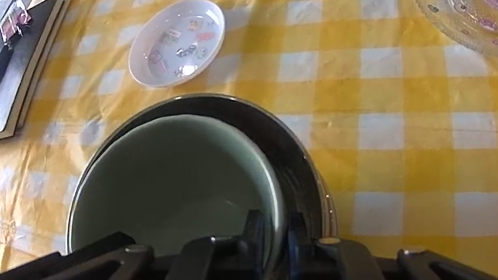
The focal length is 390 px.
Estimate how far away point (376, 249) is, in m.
0.220
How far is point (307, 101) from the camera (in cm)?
27.9
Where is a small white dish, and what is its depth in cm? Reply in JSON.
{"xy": [182, 38], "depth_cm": 34.4}
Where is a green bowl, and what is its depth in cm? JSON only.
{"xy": [182, 178], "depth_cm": 16.9}
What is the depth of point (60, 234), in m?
0.295
